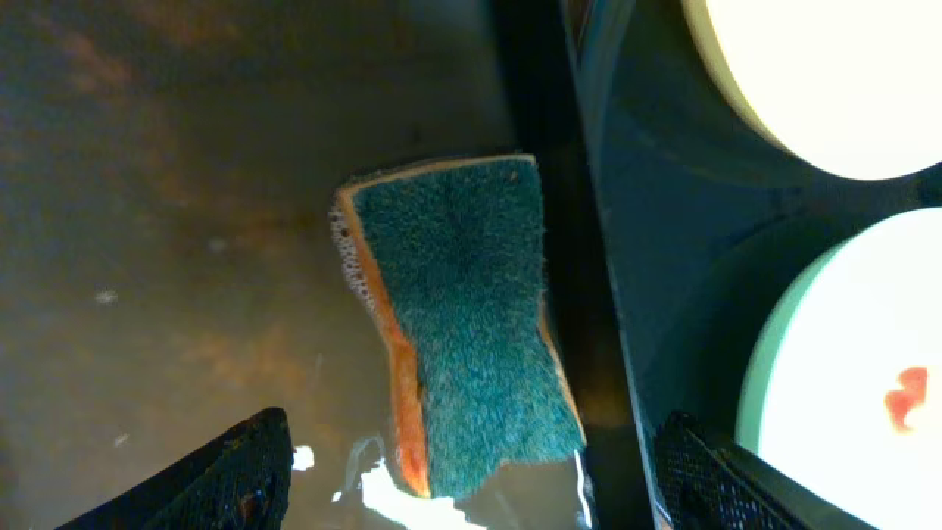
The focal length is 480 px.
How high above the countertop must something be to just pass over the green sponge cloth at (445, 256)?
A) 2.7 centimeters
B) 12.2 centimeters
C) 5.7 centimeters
A)
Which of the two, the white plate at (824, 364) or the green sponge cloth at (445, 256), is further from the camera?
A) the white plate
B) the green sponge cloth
A)
